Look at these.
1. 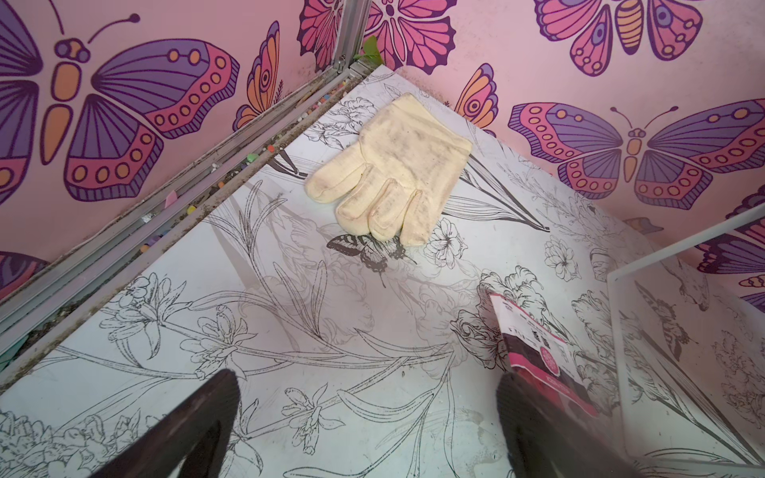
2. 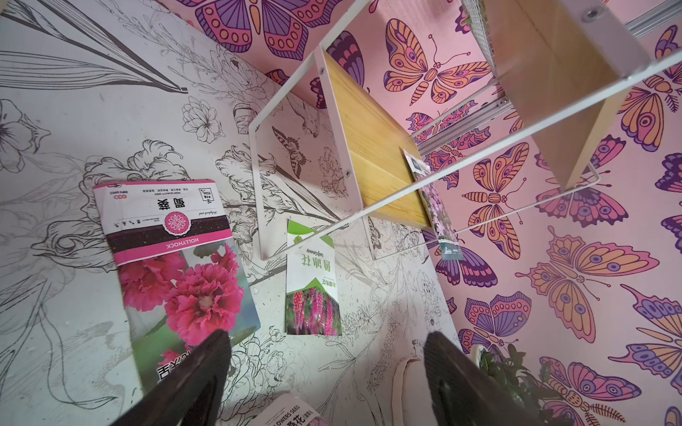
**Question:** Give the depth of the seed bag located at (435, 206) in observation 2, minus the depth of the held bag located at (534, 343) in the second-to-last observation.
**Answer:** 12.1 cm.

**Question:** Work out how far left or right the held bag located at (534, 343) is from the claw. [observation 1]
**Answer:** Right: 15.3 cm.

